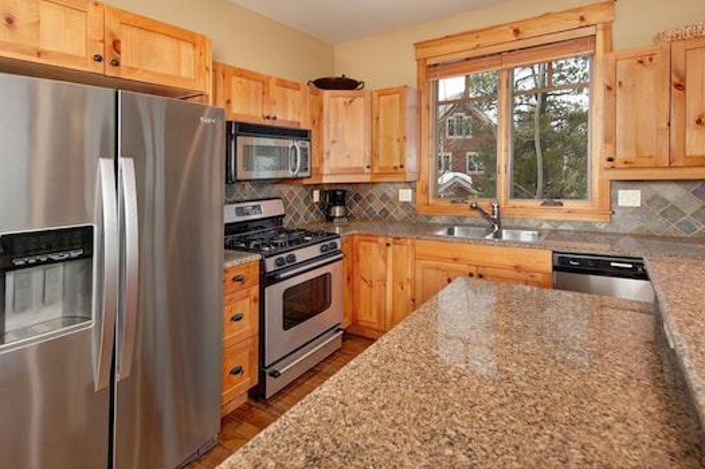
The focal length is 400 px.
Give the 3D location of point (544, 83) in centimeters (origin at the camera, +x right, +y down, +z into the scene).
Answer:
(147, -115, 305)

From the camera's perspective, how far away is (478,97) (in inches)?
132

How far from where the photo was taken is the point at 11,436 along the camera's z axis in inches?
52.3

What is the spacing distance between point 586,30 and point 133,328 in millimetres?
3334

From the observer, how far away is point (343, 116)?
340 cm

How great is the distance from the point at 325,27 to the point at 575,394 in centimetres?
351

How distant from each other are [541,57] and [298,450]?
326 cm

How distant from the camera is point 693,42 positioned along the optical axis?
87.7 inches

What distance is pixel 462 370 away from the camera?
92 cm

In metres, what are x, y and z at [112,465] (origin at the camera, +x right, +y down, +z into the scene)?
(-0.94, 0.90, 1.60)

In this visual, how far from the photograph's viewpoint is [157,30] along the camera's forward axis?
2.02m

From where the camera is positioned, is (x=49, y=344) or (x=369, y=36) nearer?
(x=49, y=344)

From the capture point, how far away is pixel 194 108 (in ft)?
5.88

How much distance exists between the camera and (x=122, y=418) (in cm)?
162

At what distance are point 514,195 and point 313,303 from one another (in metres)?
1.80

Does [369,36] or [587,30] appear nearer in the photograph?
[587,30]

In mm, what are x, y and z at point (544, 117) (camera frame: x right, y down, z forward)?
(1475, -900, 3065)

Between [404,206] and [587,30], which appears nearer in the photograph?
[587,30]

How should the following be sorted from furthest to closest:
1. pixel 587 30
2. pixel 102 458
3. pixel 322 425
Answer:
pixel 587 30 > pixel 102 458 > pixel 322 425

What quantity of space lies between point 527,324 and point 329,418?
0.70 m

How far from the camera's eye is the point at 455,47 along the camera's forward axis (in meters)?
3.31

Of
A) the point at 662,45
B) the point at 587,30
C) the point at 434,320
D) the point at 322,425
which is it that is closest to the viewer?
the point at 322,425

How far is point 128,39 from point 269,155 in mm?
1079
